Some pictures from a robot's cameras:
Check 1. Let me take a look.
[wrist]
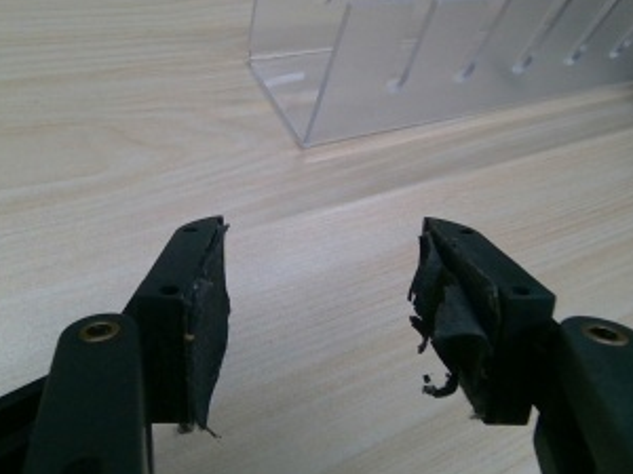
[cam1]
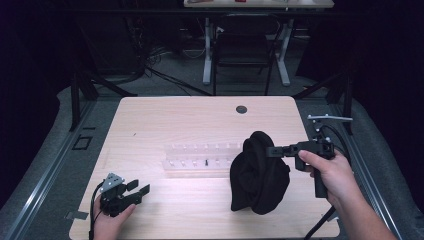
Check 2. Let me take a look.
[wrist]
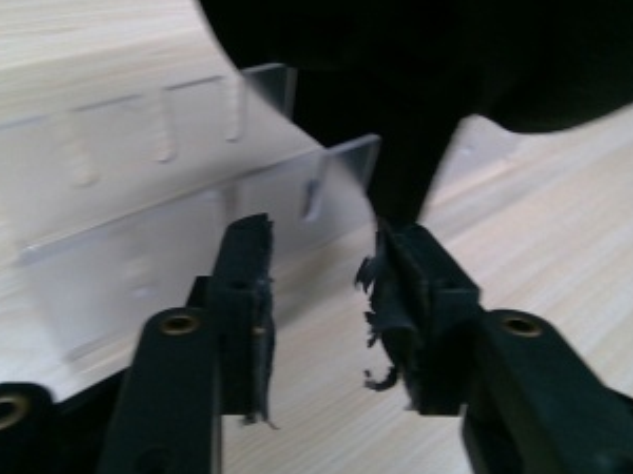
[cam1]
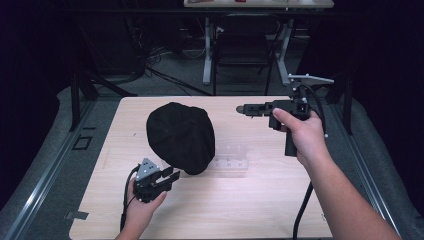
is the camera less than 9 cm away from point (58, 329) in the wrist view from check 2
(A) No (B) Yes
(A) No
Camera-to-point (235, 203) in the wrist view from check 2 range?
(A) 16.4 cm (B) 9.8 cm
(A) 16.4 cm
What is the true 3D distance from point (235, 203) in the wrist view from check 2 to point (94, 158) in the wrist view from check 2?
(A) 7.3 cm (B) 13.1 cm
(A) 7.3 cm
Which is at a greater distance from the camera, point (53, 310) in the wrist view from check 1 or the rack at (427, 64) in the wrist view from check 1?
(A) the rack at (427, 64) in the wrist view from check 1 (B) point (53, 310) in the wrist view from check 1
(A) the rack at (427, 64) in the wrist view from check 1
